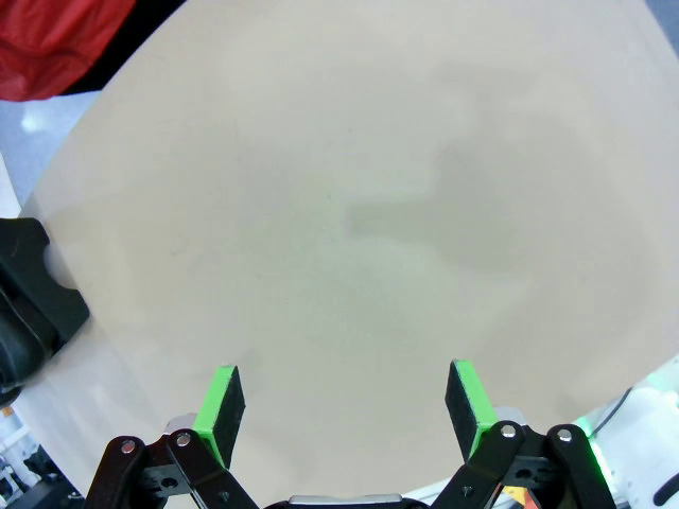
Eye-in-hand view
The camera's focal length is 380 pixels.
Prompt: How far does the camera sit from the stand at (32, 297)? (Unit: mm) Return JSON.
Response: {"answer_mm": 360}

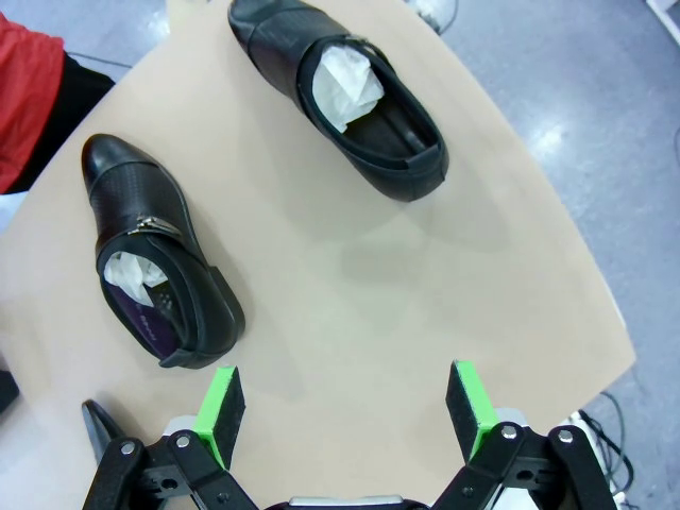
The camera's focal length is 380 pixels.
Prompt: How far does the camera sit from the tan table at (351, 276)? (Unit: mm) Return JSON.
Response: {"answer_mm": 353}

